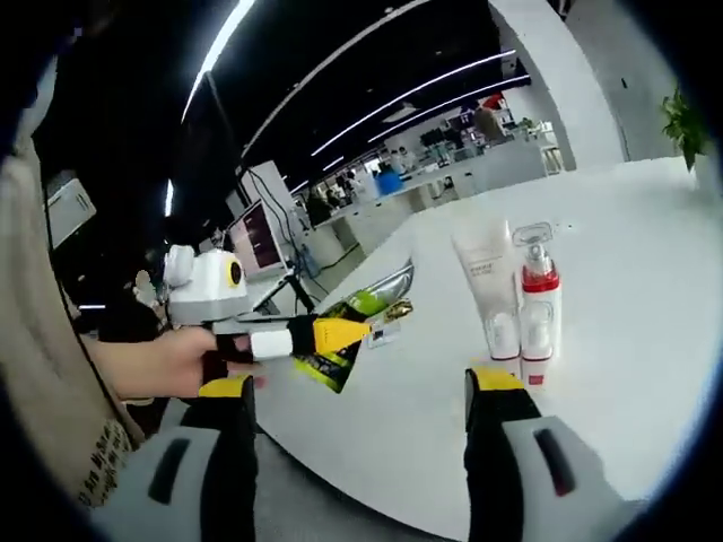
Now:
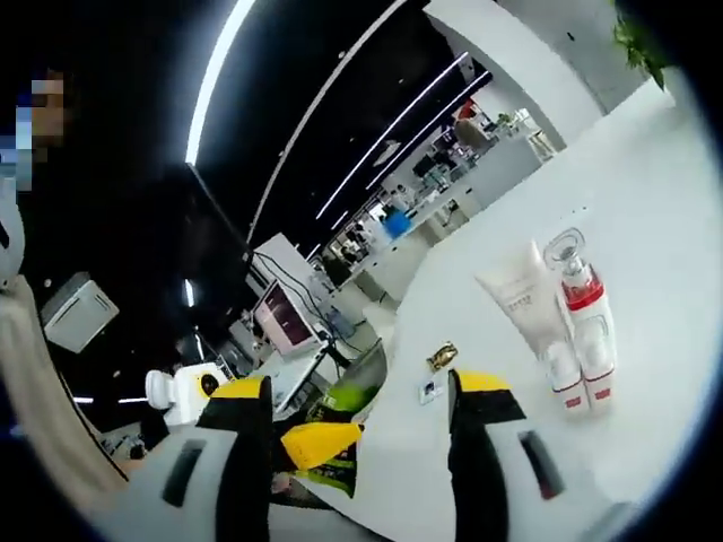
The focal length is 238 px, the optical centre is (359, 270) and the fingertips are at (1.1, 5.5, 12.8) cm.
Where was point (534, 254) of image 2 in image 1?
[505, 230]
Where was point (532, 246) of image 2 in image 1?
[504, 223]
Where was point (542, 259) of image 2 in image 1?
[511, 237]
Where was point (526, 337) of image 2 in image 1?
[478, 302]
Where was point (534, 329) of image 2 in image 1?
[487, 296]
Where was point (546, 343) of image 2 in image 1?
[494, 312]
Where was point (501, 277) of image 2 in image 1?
[470, 242]
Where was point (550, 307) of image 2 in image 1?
[507, 281]
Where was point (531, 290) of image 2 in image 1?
[494, 261]
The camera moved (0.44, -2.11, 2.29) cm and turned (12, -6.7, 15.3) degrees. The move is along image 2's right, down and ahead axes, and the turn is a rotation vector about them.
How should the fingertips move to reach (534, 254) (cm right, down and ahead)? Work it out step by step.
In image 1: (505, 230)
Lens distortion: too large to triangulate
Estimated depth ≈ 14.6 cm
Right of the camera ≈ 13.4 cm
Down from the camera ≈ -1.2 cm
From the fingertips = (right, down, depth) - fingertips = (13.4, -1.2, 14.6) - (1.1, 5.5, 12.8) = (12.3, -6.7, 1.8) cm
Between the fingers? no
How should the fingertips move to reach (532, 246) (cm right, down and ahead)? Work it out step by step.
In image 1: (504, 223)
Lens distortion: too large to triangulate
Estimated depth ≈ 14.6 cm
Right of the camera ≈ 13.2 cm
Down from the camera ≈ -1.8 cm
From the fingertips = (right, down, depth) - fingertips = (13.2, -1.8, 14.6) - (1.1, 5.5, 12.8) = (12.1, -7.3, 1.8) cm
Between the fingers? no
